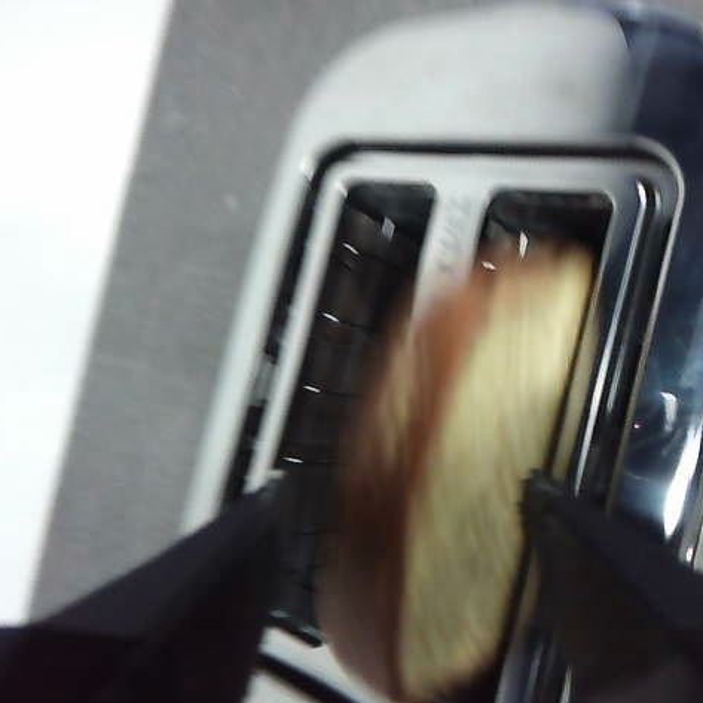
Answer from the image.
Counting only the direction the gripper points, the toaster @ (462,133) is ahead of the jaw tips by 106 mm.
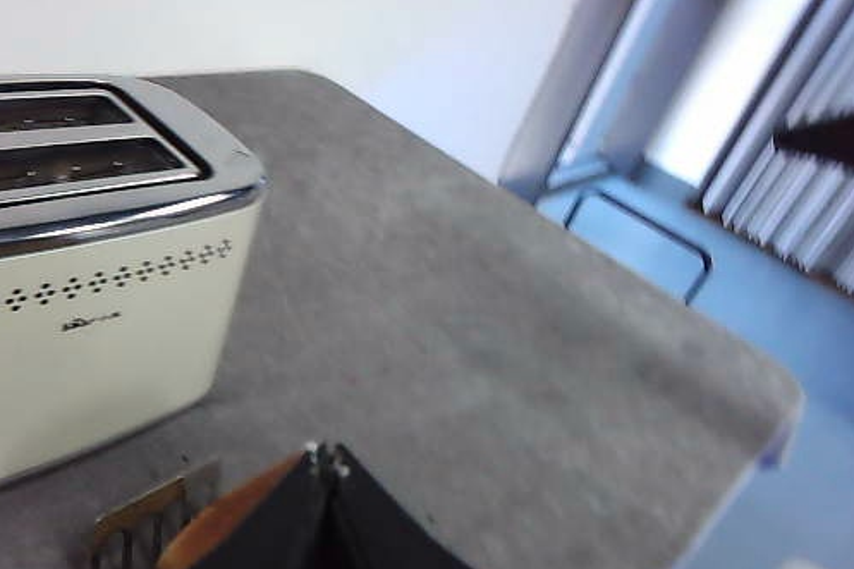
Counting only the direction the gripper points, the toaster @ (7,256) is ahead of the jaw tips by 209 mm.
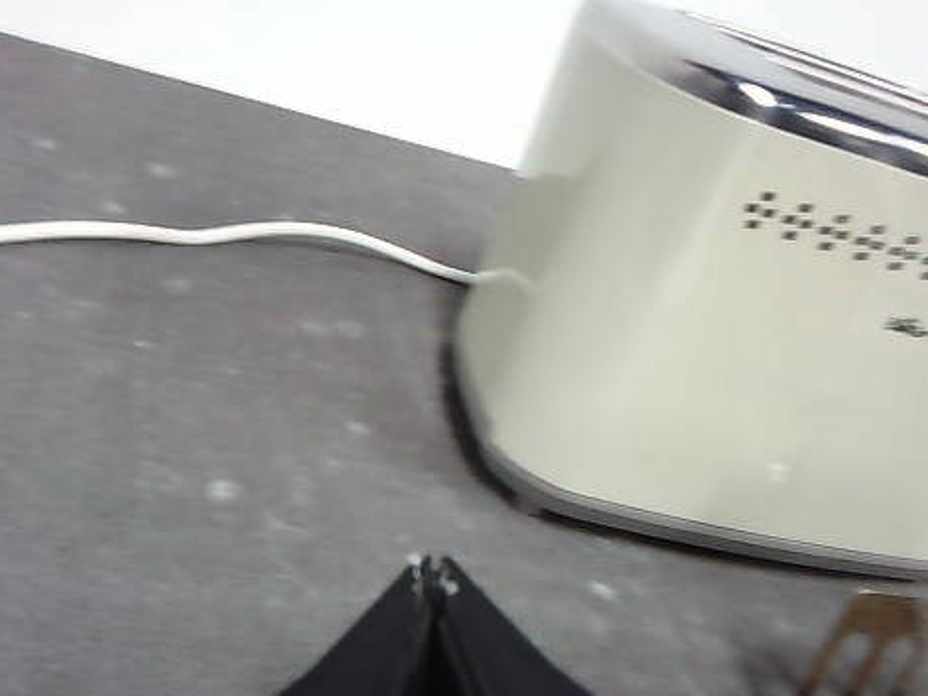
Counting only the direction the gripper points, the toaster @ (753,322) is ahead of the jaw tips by 180 mm.
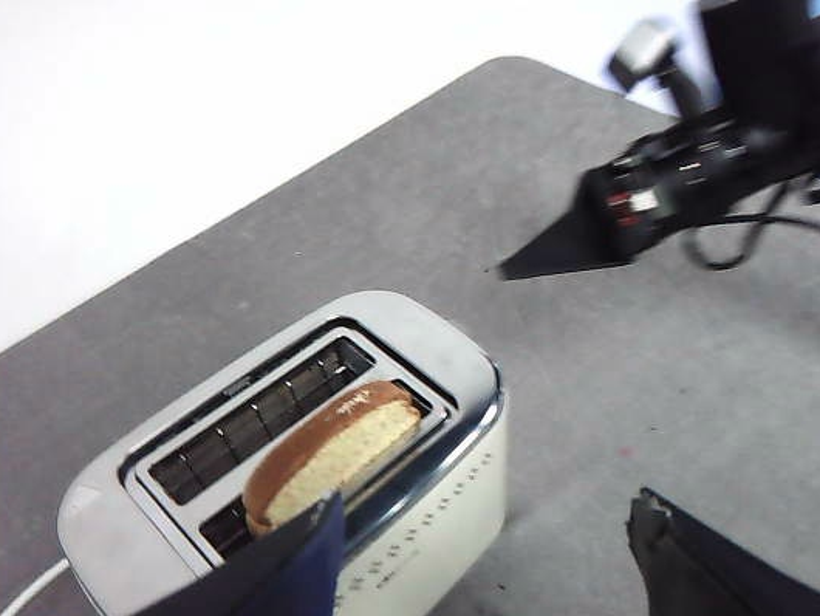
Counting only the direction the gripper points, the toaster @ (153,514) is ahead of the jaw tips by 216 mm.
